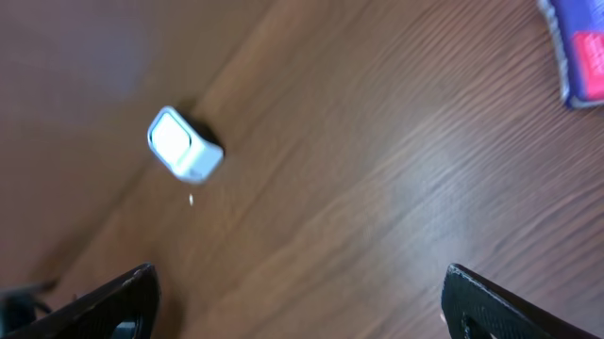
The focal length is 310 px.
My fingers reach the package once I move 27.4 centimetres right, 8.4 centimetres up and 27.3 centimetres forward.
